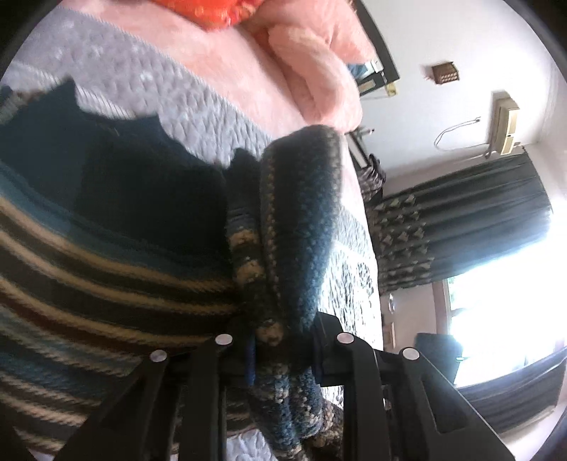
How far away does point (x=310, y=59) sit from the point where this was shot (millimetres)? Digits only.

445

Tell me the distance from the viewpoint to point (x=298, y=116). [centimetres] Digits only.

54.1

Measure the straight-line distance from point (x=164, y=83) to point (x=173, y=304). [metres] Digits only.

0.262

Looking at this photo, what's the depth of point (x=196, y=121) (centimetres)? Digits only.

23.0

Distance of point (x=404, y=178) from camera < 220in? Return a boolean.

True

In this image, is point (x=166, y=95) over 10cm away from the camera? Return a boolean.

True

